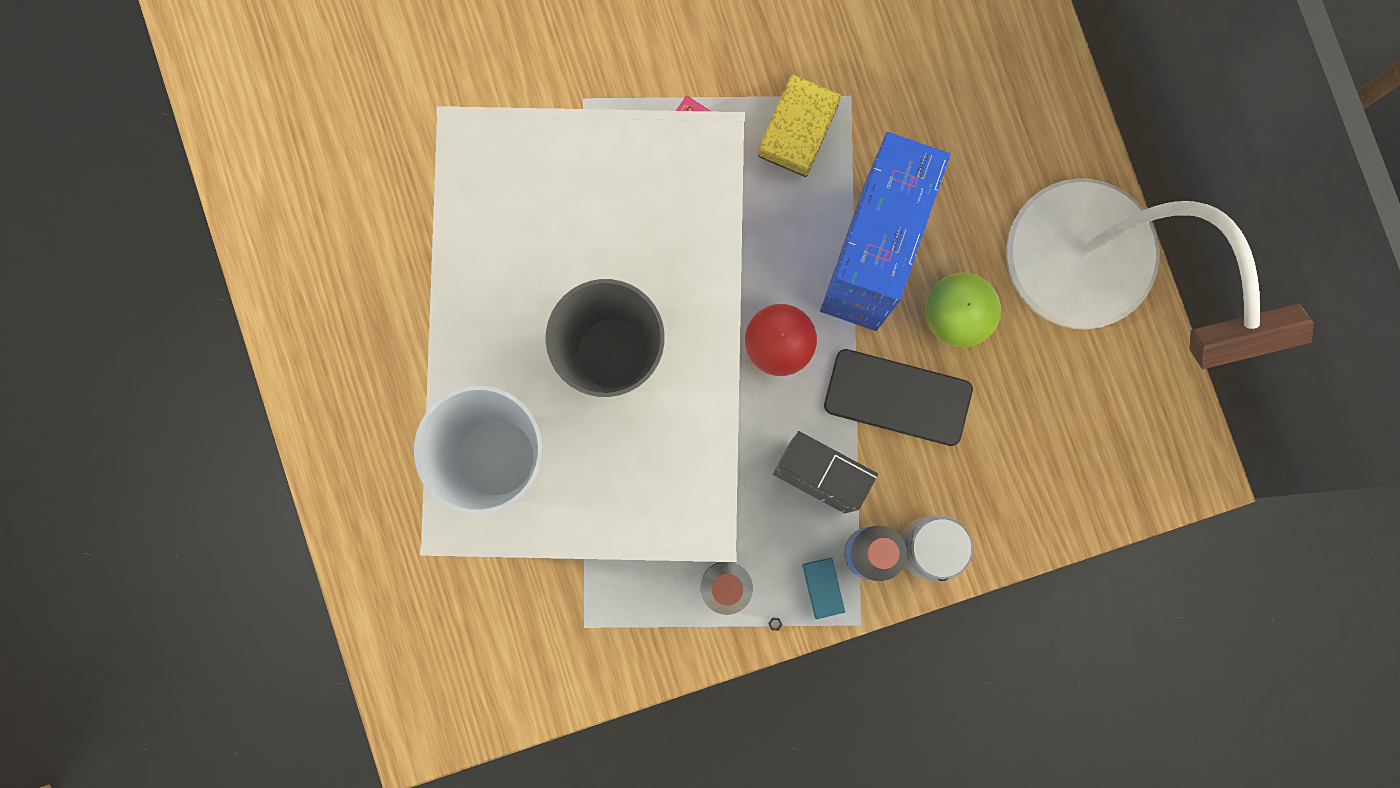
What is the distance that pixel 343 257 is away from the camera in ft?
5.689

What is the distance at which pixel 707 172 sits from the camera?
49.16 inches

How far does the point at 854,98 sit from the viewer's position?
5.735 ft

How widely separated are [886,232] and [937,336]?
20.7cm

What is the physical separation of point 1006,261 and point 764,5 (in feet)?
1.246

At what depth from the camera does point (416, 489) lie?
1.710 metres

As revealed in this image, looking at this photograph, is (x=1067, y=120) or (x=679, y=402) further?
(x=1067, y=120)

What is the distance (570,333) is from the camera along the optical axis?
119.7 centimetres

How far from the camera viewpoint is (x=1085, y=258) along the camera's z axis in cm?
171.2

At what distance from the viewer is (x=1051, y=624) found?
96.70 inches

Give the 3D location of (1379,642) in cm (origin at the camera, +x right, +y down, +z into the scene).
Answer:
(102.3, 37.4, 245.1)

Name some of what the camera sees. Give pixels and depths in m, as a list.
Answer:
- bottle [726, 588]: 1.539 m
- phone [898, 397]: 1.708 m

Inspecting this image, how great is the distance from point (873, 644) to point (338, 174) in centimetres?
114.1

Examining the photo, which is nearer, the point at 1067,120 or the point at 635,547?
the point at 635,547

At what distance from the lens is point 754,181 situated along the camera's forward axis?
5.704 feet

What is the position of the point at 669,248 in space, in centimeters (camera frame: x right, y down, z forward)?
(-2.3, -11.1, 124.3)

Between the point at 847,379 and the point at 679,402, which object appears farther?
the point at 847,379

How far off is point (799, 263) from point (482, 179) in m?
0.553
